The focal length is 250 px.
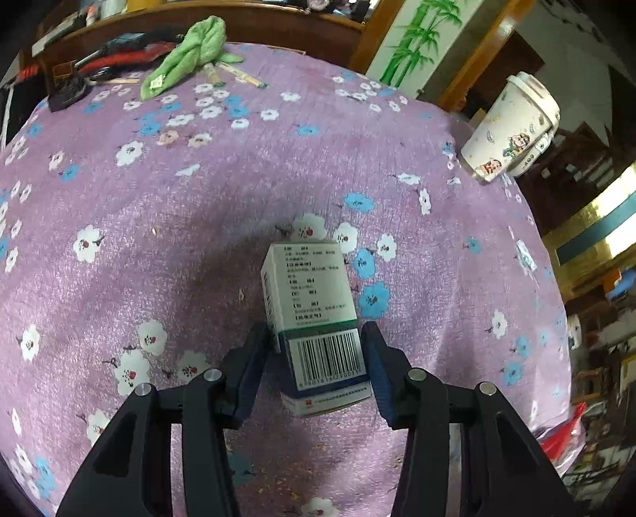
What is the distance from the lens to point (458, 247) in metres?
0.20

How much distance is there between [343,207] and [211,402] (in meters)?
0.15

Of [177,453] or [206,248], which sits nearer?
[177,453]

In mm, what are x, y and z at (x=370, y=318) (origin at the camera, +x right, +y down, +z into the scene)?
(33, 33, 146)

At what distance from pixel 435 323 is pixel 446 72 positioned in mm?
686

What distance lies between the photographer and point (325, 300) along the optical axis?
105mm

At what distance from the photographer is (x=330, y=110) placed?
0.24 meters

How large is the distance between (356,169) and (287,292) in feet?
0.47

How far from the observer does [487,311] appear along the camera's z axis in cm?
17.9

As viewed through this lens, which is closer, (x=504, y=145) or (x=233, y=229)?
(x=233, y=229)

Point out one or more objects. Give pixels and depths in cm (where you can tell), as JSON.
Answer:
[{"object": "green cloth", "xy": [191, 51]}, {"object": "purple flowered tablecloth", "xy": [159, 245], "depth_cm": 12.3}, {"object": "white medicine box", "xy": [314, 294], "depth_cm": 10.5}]

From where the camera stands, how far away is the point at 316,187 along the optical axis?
0.581 ft

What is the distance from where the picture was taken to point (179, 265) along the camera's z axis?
123 mm

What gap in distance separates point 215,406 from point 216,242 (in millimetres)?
98

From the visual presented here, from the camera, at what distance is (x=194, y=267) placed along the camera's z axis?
0.412ft

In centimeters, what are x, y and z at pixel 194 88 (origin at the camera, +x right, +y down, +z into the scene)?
(-13.8, -19.9, 19.7)

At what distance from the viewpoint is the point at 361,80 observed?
12.70 inches

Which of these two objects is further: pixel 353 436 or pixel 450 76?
pixel 450 76
